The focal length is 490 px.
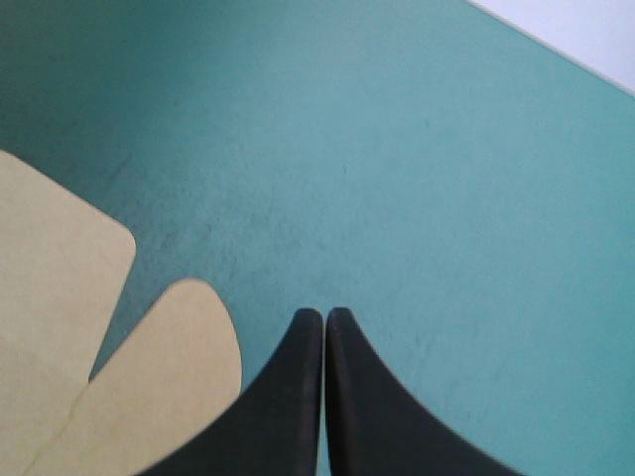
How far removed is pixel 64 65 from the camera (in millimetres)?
362

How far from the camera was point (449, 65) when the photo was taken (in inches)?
17.28

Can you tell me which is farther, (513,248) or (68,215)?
(513,248)

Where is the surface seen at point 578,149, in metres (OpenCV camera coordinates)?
(0.238, -0.060, 0.449)

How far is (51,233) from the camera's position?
33.8 cm

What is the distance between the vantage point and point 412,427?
7.1 centimetres

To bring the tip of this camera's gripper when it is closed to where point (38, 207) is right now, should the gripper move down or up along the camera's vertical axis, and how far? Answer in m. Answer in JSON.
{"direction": "up", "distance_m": 0.037}

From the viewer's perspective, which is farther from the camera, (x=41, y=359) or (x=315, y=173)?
(x=315, y=173)

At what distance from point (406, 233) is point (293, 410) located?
1.085 ft

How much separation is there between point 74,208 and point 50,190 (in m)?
0.021

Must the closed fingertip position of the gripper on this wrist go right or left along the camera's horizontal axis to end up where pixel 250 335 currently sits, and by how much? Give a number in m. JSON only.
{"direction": "left", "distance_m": 0.049}

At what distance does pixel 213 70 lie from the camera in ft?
1.274

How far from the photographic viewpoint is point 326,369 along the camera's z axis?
0.102m

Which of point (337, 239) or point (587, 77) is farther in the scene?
point (587, 77)

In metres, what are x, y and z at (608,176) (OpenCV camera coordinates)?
(0.264, -0.035, 0.448)

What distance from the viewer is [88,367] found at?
32.7cm

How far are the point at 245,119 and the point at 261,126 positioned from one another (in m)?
0.013

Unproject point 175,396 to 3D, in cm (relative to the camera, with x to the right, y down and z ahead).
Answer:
(-9.6, 12.3, 33.6)

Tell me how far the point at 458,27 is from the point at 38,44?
347 millimetres

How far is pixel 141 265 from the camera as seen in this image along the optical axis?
1.140 ft

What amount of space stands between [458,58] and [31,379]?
416mm

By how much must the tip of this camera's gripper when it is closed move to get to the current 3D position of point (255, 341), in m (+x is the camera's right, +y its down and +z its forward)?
(-0.046, 0.059, 0.232)

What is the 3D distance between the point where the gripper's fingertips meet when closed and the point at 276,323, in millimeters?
245

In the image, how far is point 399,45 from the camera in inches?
17.01

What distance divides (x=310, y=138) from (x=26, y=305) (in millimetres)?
233
